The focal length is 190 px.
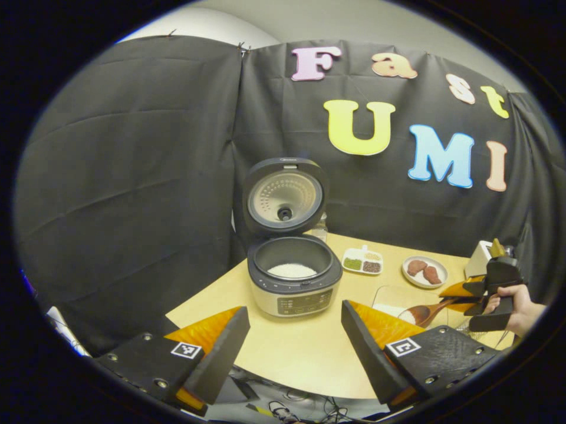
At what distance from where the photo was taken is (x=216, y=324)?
0.10 meters

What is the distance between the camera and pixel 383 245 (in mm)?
855

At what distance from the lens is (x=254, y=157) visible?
105.9 centimetres

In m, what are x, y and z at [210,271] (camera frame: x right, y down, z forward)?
(-0.452, 0.411, 1.041)

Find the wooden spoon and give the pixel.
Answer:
(427, 312)

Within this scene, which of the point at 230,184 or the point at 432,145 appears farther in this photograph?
the point at 230,184

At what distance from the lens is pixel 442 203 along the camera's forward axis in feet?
2.42

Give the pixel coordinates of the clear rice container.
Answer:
(394, 294)

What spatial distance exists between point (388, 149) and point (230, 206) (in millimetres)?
964

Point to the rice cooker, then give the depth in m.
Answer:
[293,288], 0.385 m

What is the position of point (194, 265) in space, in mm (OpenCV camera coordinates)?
(-510, 338, 947)

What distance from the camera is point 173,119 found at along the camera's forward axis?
2.317ft

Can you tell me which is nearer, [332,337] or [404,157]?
[332,337]

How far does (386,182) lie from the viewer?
84.0 cm

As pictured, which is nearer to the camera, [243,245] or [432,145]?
[432,145]

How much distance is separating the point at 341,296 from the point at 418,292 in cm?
30.1

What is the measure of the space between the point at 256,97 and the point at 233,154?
16.99 inches

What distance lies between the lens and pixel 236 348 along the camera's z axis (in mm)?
96

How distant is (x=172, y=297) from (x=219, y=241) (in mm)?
496

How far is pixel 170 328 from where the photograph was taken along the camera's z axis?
2.556 ft
